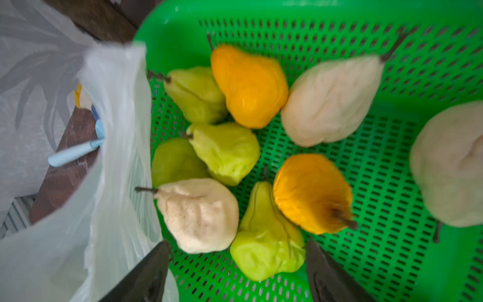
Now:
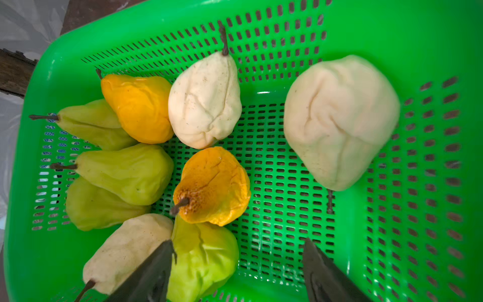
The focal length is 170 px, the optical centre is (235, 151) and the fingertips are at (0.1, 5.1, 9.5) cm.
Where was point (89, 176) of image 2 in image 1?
[203, 149]
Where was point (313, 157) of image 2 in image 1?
[452, 191]
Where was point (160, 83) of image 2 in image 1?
[280, 69]
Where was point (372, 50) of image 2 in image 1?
out of view
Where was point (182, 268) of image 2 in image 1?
[268, 252]
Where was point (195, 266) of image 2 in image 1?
[280, 255]
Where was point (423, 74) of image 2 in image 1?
out of view
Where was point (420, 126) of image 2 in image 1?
out of view
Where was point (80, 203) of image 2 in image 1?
[168, 169]
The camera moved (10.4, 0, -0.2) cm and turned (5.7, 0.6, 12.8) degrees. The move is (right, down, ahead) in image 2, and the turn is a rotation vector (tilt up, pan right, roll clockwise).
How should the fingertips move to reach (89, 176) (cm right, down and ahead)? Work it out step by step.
In image 1: (203, 149)
Lens distortion: small
Corrected for the turn = (203, 149) rotated by (-5.7, -0.6, -12.8) degrees = (203, 173)
Parallax in x = 203 − 89 = 114 px
Pixels from centre = 203 − 235 = -32 px
Depth = (focal length × move right − pixels from centre × move ahead) ÷ parallax = (170 × 10.4 − (-32) × (-0.2)) ÷ 114 = (1768 − 6.4) ÷ 114 = 1761.6 ÷ 114 = 15.5 cm
Right of the camera ≈ -13.4 cm
Down from the camera ≈ 2.1 cm
From the fingertips = (right, down, depth) − fingertips = (-13.4, 2.1, 15.5) − (0.1, 5.1, 9.5) = (-13.5, -3.0, 6.0) cm
Would the fingertips close on that exact spot? no
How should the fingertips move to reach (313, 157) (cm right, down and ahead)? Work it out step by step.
In image 1: (452, 191)
Lens distortion: small
Corrected for the turn = (452, 191) rotated by (-5.7, -0.6, -12.8) degrees = (456, 159)
Parallax in x = 456 − 313 = 143 px
Pixels from centre = 456 − 235 = 221 px
Depth = (focal length × move right − pixels from centre × move ahead) ÷ parallax = (170 × 10.4 − 221 × (-0.2)) ÷ 143 = (1768 − (-44.2)) ÷ 143 = 1812.2 ÷ 143 = 12.7 cm
Right of the camera = (x − centre x) × depth ÷ focal length = (313 − 235) × 12.7 ÷ 170 = 5.8 cm
Down from the camera = (y − centre y) × depth ÷ focal length = (157 − 151) × 12.7 ÷ 170 = 0.4 cm
From the fingertips = (right, down, depth) − fingertips = (5.8, 0.4, 12.7) − (0.1, 5.1, 9.5) = (5.7, -4.7, 3.2) cm
Would the fingertips close on that exact spot? no
